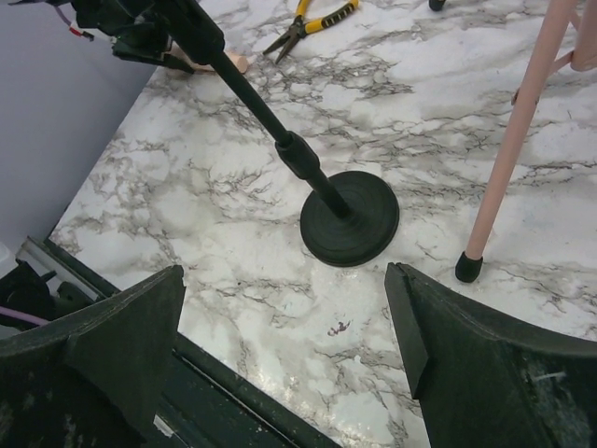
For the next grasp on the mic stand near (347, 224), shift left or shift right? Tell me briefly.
From what I can see, right.

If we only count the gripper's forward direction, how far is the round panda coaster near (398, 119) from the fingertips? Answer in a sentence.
I can't spot any round panda coaster.

